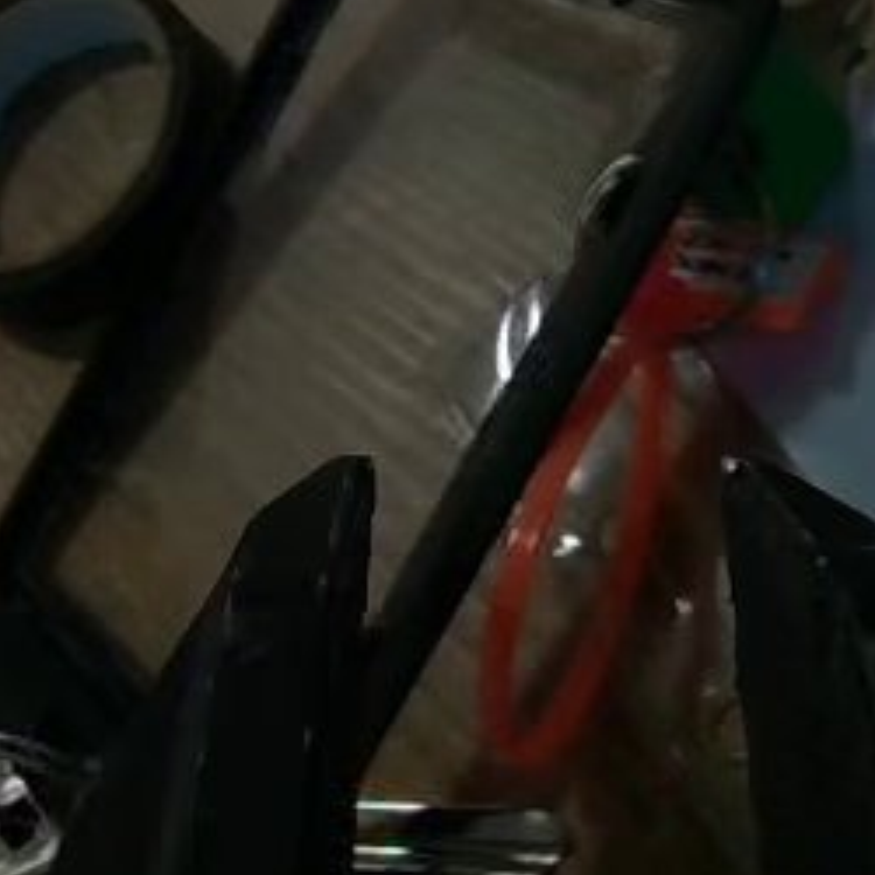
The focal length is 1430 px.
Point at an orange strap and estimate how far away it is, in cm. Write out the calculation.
Pixel: (523, 743)
Edge pixels: (513, 769), (637, 342)
Span in pixels = √((637 − 513)² + (769 − 342)²) = 445 px
Real span ≈ 4.4 cm
Distance from the camera = focal length × real span ÷ span in pixels = 1430 × 4.4 ÷ 445 = 14.1 cm
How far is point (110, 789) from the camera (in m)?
0.080
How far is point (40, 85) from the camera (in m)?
0.195
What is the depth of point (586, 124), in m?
0.155
